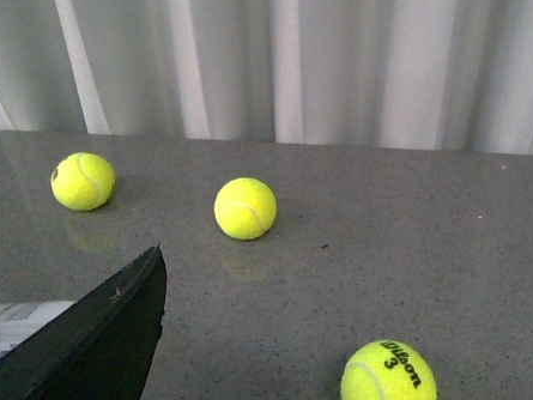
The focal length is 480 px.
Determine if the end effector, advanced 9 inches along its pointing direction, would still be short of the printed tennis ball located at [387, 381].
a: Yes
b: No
b: No
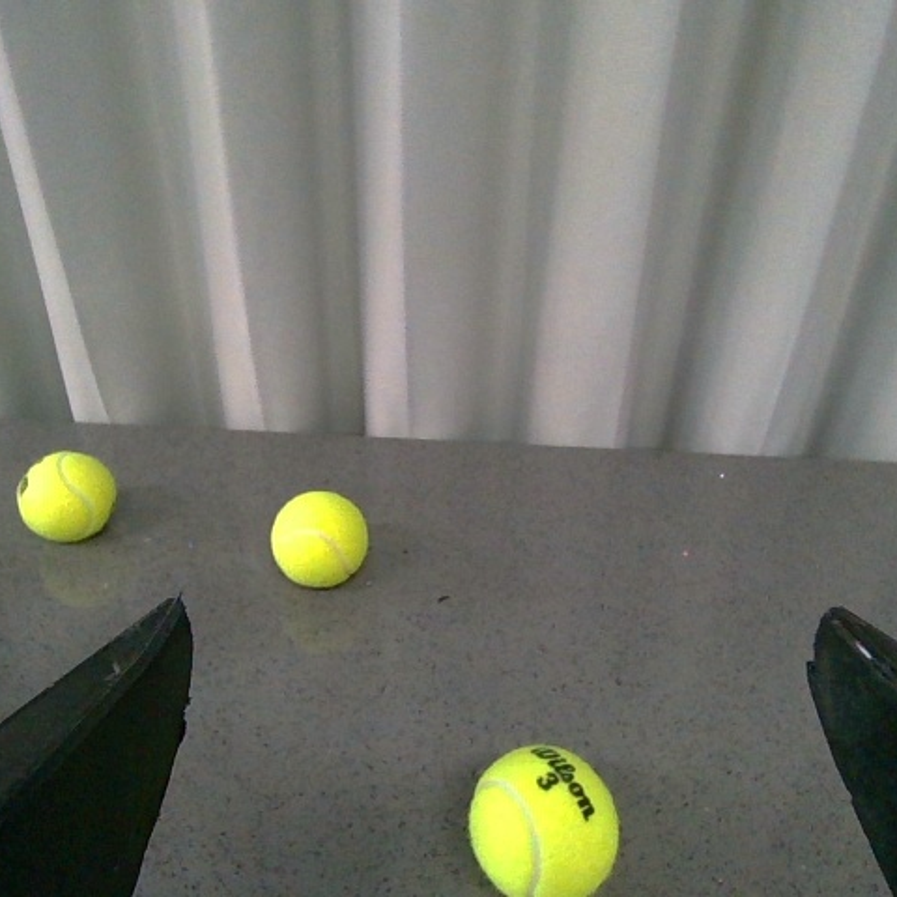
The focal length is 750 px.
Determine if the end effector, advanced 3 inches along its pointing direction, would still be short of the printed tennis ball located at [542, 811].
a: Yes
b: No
a: Yes
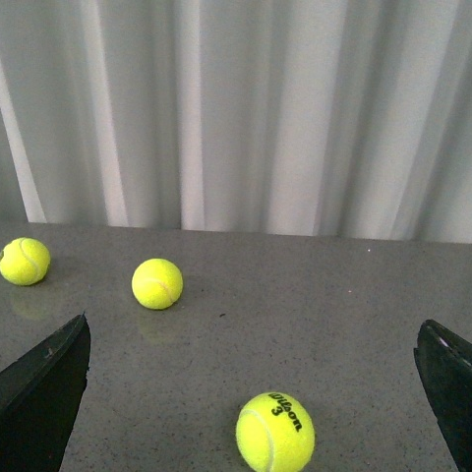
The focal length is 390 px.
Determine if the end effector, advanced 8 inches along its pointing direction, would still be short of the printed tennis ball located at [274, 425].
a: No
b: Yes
a: No
